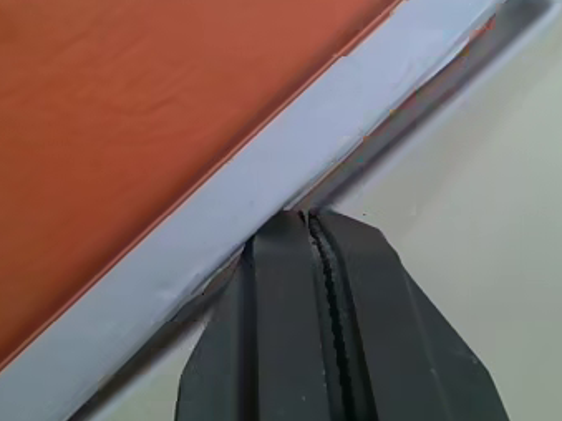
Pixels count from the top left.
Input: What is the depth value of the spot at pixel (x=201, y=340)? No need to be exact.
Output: 7 cm
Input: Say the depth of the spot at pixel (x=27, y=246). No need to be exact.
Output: 9 cm
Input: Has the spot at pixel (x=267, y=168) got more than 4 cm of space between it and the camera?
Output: yes
